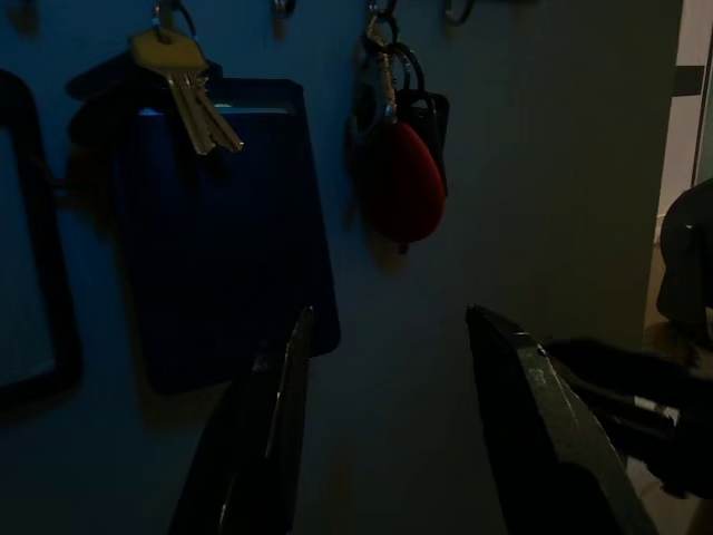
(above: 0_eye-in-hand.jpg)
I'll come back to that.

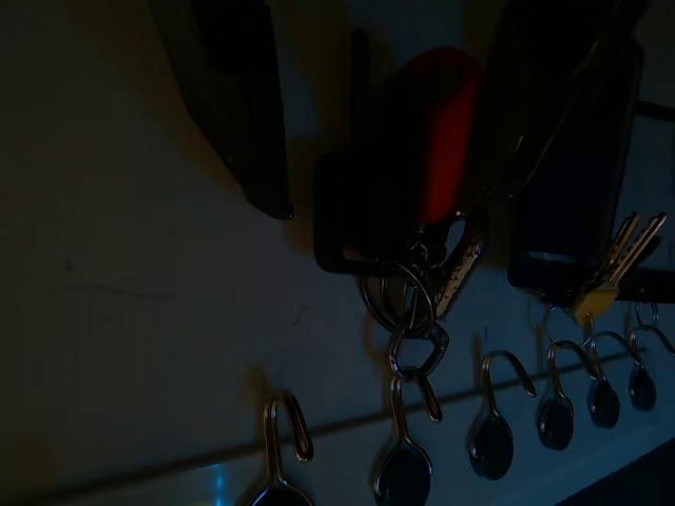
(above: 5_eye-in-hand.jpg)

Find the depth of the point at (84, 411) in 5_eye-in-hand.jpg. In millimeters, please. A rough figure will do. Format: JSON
{"answer_mm": 92}
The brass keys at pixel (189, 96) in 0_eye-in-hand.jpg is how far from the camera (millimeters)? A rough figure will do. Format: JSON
{"answer_mm": 134}
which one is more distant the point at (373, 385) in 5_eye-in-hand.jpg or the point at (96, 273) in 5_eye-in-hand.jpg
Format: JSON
{"answer": "point at (373, 385) in 5_eye-in-hand.jpg"}
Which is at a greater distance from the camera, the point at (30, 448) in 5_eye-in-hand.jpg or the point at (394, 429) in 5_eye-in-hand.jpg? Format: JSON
{"answer": "point at (394, 429) in 5_eye-in-hand.jpg"}
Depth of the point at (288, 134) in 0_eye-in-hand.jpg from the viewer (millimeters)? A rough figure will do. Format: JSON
{"answer_mm": 162}
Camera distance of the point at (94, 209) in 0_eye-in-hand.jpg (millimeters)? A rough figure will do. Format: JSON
{"answer_mm": 146}
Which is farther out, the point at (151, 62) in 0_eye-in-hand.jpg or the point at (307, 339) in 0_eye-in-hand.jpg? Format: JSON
{"answer": "point at (151, 62) in 0_eye-in-hand.jpg"}
